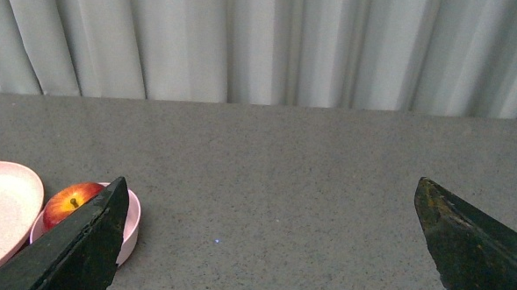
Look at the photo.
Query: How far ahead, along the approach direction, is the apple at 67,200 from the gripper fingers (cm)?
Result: Still 20.8cm.
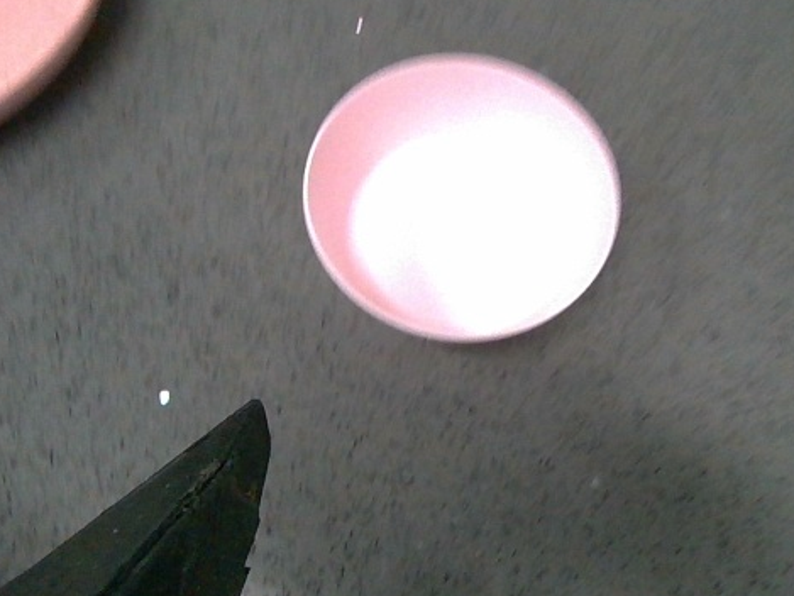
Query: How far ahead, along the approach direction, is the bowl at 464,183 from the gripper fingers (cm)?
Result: Still 20.6cm.
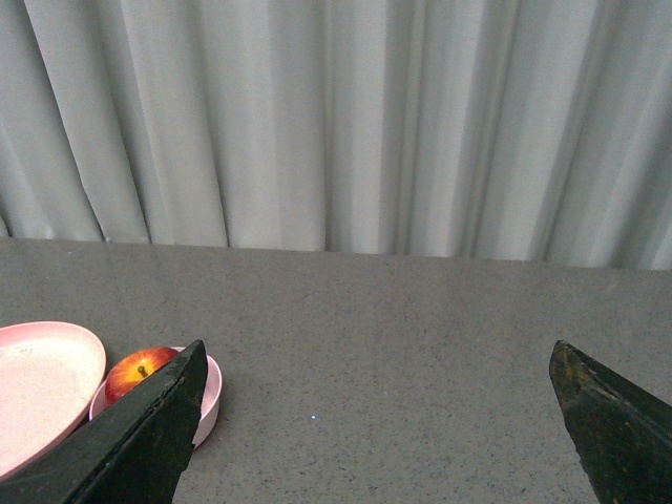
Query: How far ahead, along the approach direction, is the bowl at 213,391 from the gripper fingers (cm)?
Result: Still 21.8cm.
